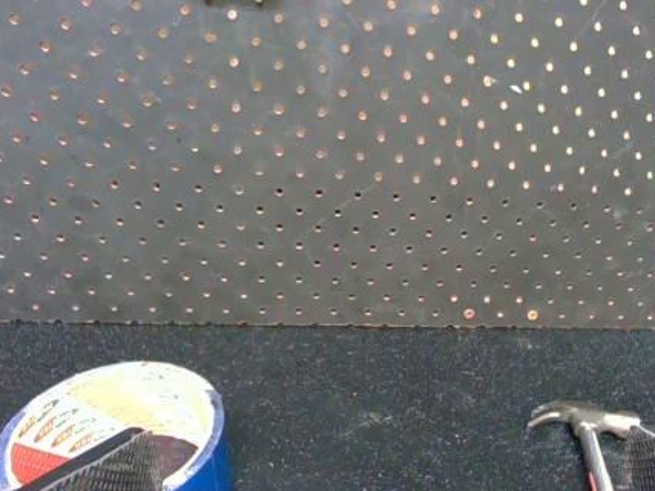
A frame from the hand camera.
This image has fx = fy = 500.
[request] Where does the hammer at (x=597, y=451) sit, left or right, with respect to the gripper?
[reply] Right.
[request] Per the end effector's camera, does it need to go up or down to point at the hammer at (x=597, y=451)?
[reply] Down.
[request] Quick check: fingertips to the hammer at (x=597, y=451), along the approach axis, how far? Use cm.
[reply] Approx. 13.2 cm.
